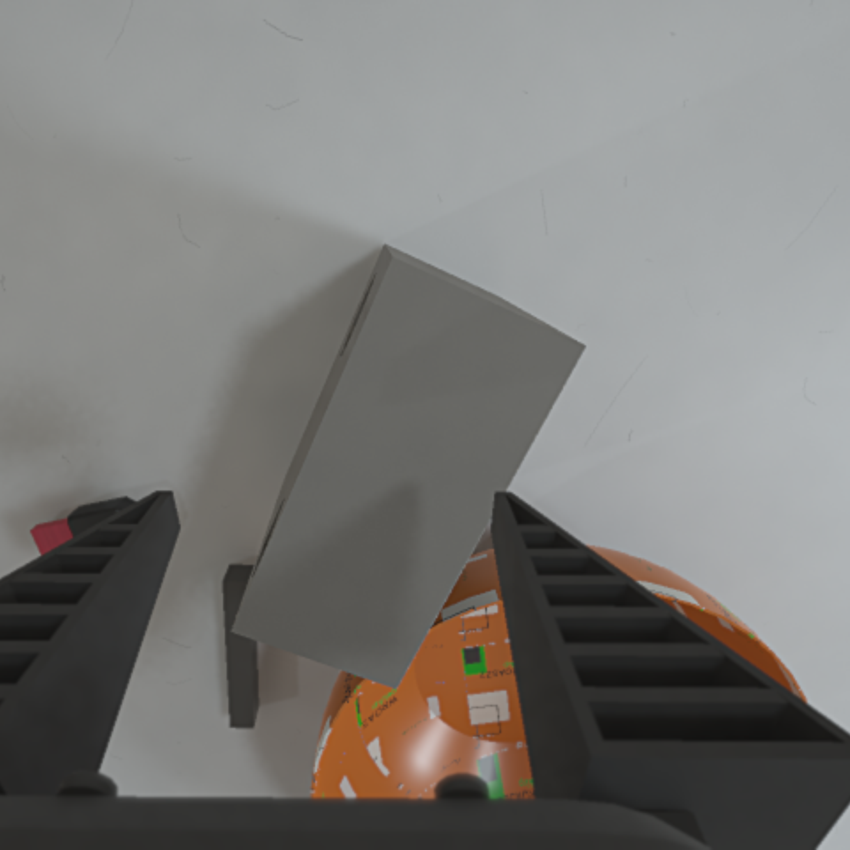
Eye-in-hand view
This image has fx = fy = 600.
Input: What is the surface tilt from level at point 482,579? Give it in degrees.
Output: 86
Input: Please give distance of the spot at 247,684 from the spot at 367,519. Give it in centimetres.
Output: 16
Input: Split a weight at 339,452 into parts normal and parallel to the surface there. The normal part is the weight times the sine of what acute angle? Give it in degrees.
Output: 90
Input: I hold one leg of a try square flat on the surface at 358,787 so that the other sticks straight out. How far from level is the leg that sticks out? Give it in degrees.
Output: 25
